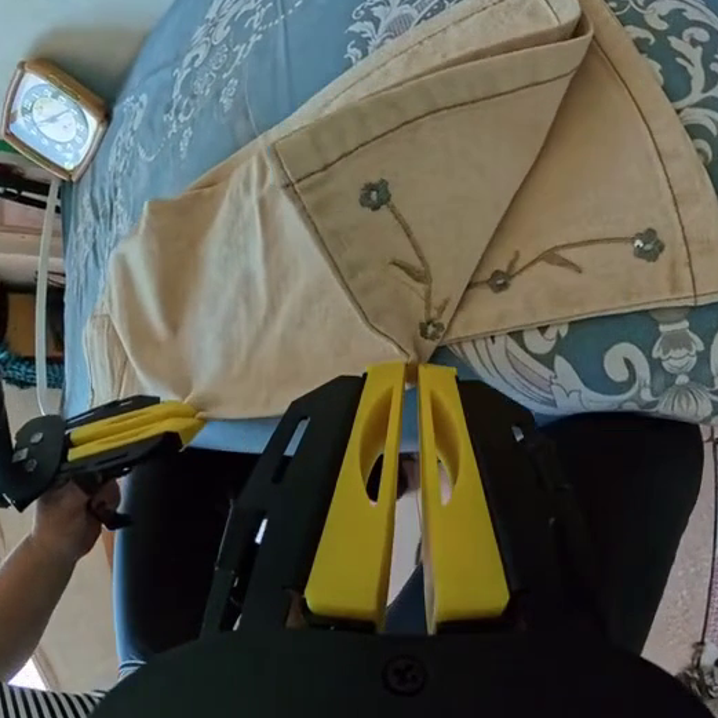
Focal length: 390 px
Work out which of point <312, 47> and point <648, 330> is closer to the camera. point <648, 330>
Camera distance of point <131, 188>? around 666 millimeters
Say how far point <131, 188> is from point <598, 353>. around 833 millimeters
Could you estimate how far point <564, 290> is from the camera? around 166 millimeters
